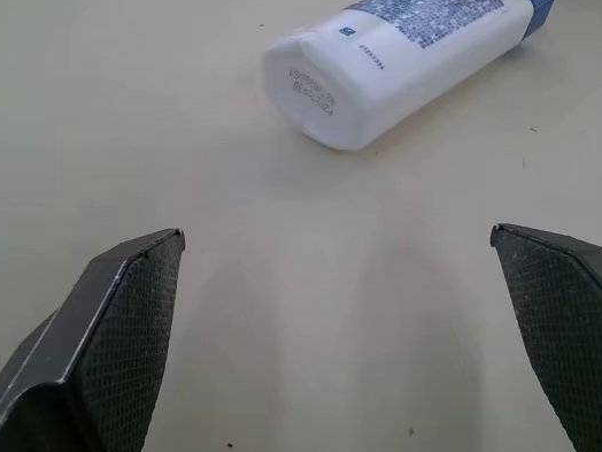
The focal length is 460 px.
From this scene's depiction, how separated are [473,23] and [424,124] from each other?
0.133 ft

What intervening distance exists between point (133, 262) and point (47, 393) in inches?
0.97

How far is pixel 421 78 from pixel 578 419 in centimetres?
11.1

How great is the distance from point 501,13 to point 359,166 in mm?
86

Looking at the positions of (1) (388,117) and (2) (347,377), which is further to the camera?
(1) (388,117)

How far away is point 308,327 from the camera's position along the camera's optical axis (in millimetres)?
112

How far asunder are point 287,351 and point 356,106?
75mm

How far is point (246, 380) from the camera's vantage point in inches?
4.01

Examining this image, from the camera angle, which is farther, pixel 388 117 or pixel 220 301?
pixel 388 117

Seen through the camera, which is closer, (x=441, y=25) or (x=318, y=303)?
(x=318, y=303)

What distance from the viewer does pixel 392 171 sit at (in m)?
0.149

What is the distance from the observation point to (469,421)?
3.85 inches

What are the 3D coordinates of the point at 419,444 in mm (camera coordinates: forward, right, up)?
(95, 25, -46)

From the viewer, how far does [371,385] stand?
103 millimetres

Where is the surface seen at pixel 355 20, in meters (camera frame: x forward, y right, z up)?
(0.148, 0.018, 0.068)

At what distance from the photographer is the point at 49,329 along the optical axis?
0.061 metres

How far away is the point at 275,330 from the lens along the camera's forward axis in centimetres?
11.1

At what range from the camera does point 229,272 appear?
0.119 metres

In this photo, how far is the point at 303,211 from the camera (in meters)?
0.136

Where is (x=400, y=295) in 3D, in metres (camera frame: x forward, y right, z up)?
(0.118, 0.026, -0.018)

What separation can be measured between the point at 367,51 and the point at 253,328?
90mm
